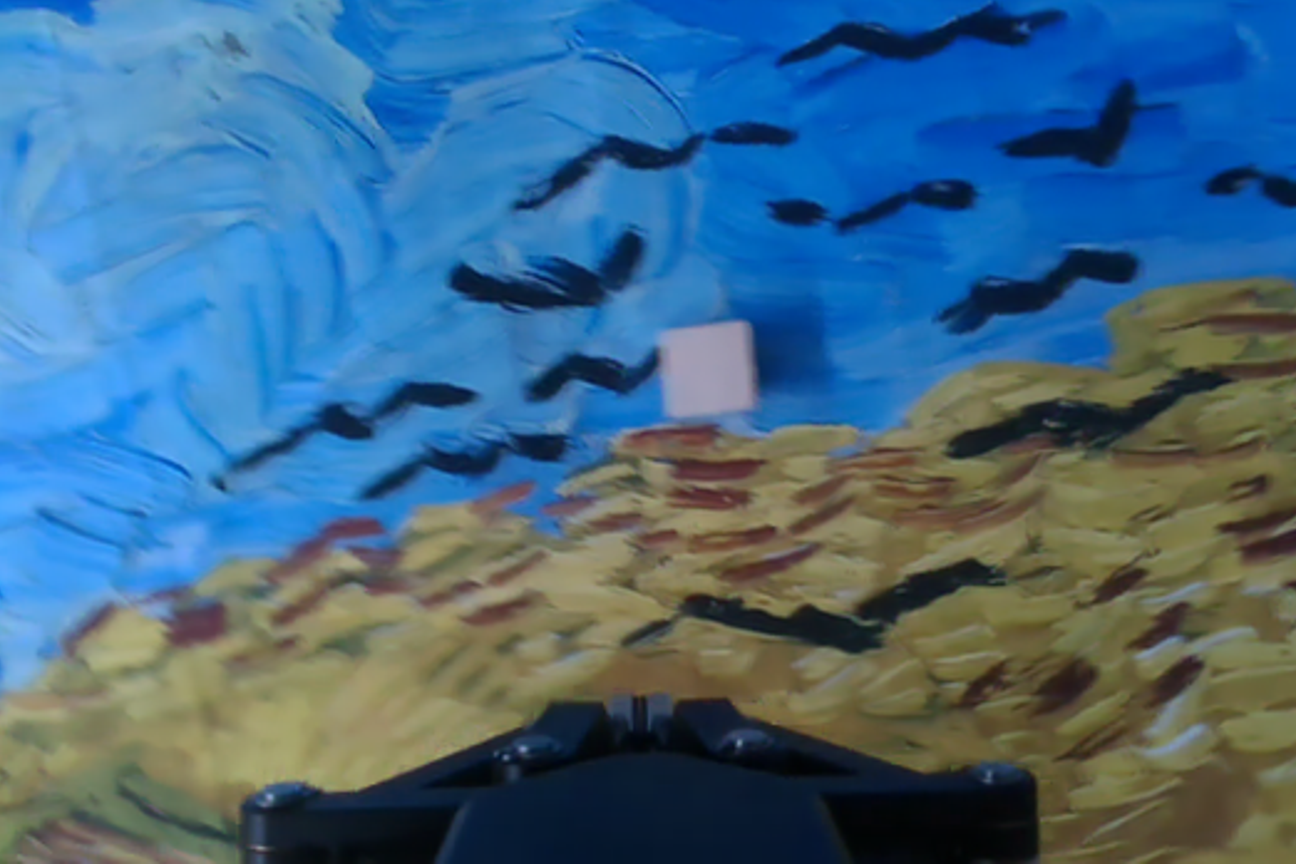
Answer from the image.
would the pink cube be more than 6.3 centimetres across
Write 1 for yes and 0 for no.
0
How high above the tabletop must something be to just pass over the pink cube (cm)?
Roughly 3.0 centimetres
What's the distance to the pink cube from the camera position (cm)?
Roughly 37.2 centimetres
